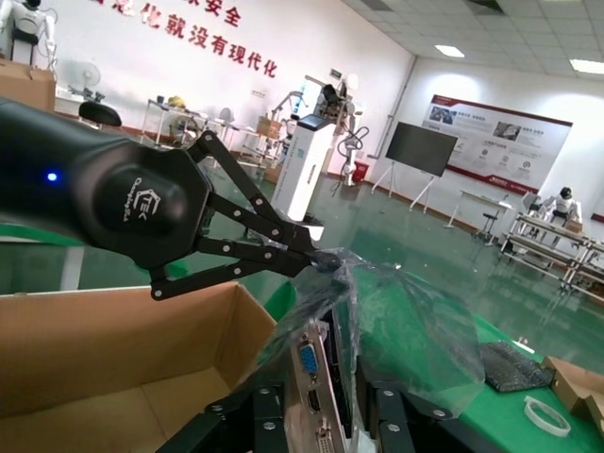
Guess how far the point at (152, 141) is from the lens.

19 feet

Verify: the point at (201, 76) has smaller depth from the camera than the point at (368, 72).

yes

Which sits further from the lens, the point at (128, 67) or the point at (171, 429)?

the point at (128, 67)

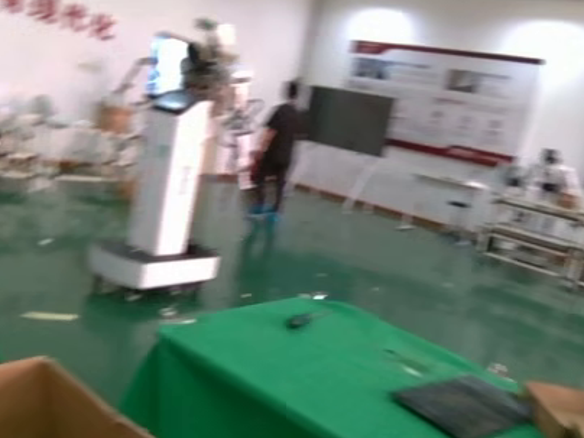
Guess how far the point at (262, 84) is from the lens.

29 feet

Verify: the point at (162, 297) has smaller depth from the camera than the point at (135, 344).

no

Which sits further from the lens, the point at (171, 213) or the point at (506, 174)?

the point at (506, 174)

